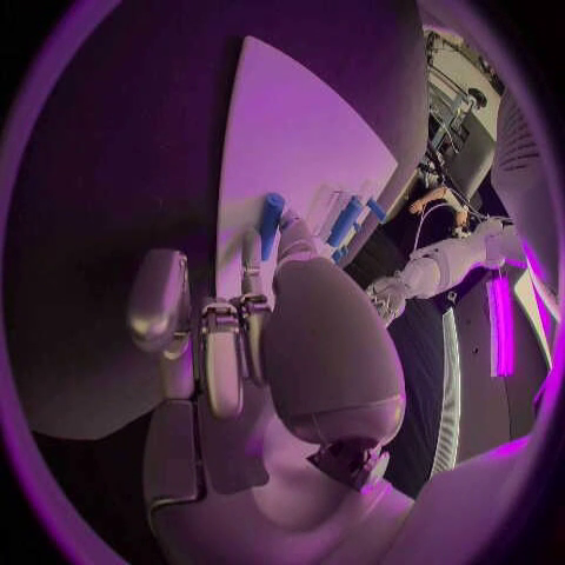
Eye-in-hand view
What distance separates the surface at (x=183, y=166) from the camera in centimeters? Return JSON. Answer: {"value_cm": 6.6}
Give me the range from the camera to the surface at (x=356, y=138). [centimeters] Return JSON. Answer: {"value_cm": 12.6}
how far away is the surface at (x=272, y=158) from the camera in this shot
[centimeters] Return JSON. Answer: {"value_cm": 9.3}
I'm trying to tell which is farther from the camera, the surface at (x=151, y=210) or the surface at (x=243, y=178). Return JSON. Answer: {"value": "surface at (x=243, y=178)"}
